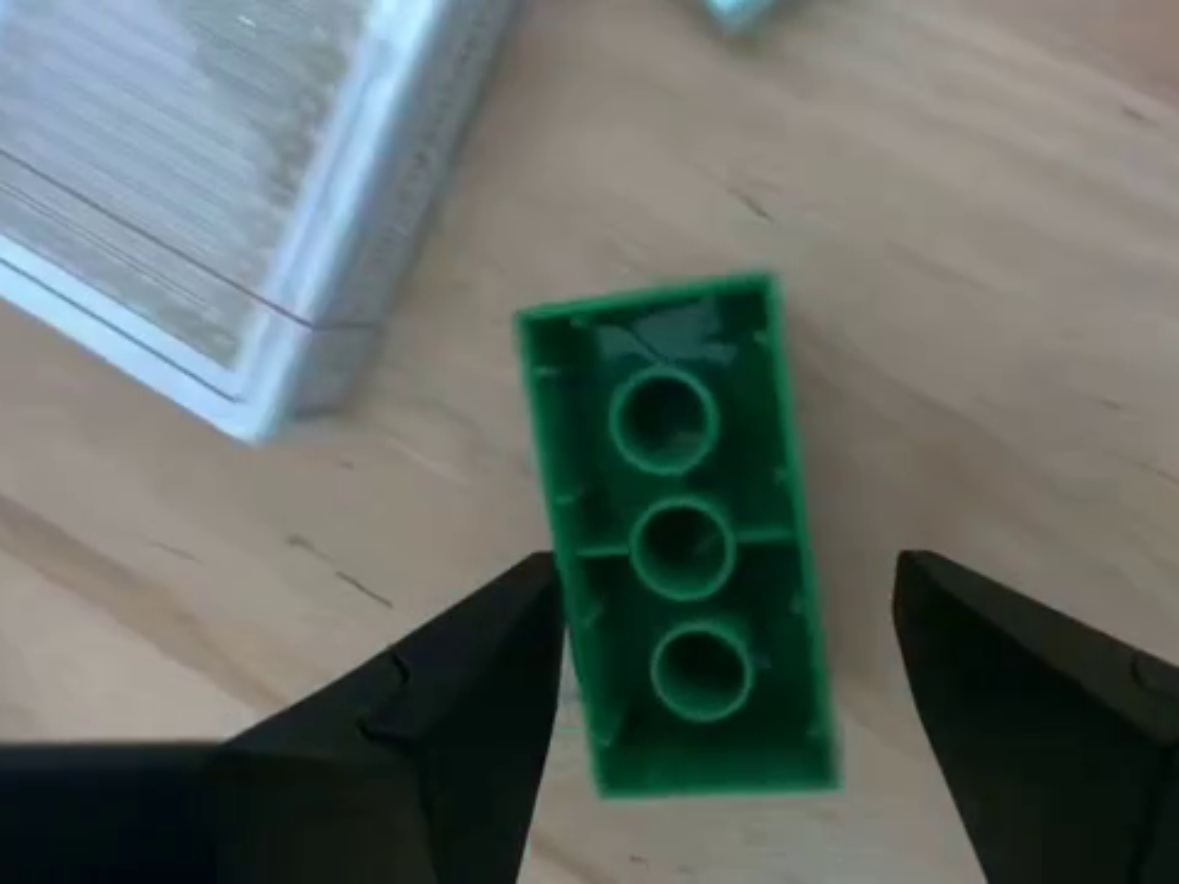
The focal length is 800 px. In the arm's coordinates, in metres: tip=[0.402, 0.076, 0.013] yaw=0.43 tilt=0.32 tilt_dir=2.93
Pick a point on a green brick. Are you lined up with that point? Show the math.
Green brick: at (657, 381)
Spot straight below the gripper: (727, 580)
Offset right in the picture ≈ -0.008 m
Offset up in the picture ≈ 0.028 m
Picture right, in the arm's axes = (cos(yaw), sin(yaw)) = (cos(0.43), sin(0.43)) = (0.909, 0.417)
Picture up, in the arm's axes = (-sin(yaw), cos(yaw)) = (-0.417, 0.909)
Move = offset right * picture right + offset up * picture up = -0.008 * (0.909, 0.417) + 0.028 * (-0.417, 0.909) = (-0.019, 0.022) m
Goal = tip + move = (0.402, 0.076) + (-0.019, 0.022) = (0.383, 0.098) m
Distance to move = sqrt((-0.019)^2 + 0.022^2) = 0.029 m
Lined up (within 0.02 m)? 0.029 >= 0.02, so no
